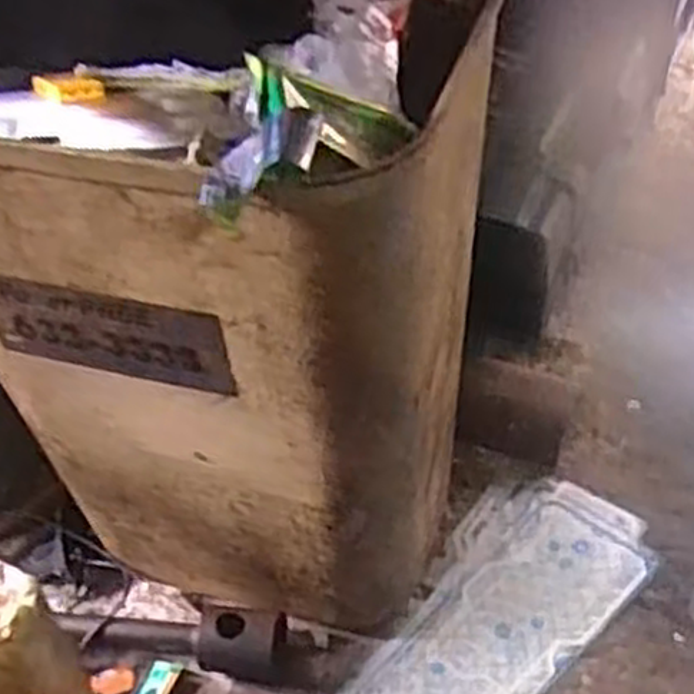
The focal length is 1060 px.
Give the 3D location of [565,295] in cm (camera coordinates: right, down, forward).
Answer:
(23.8, -5.2, 116.6)

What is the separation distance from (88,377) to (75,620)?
0.270 meters

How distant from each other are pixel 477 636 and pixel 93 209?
0.508 m

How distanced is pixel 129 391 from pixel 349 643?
33.1 centimetres

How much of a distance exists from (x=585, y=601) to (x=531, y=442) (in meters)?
0.177

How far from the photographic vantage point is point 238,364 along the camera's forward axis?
66.7cm

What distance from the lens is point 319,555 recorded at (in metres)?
0.826

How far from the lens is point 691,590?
922 millimetres

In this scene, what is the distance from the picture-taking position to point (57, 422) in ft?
2.637

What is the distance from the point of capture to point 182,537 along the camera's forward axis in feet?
2.938

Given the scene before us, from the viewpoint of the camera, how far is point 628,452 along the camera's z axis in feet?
3.438

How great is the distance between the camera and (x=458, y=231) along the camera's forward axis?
28.51 inches

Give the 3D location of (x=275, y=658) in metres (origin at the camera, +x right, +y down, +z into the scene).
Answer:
(-0.064, 0.277, 0.909)

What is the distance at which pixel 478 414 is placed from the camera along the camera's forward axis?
104.2 centimetres

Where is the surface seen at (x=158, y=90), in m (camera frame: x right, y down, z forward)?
(-0.103, -0.136, 0.622)

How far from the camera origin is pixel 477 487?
1021 millimetres
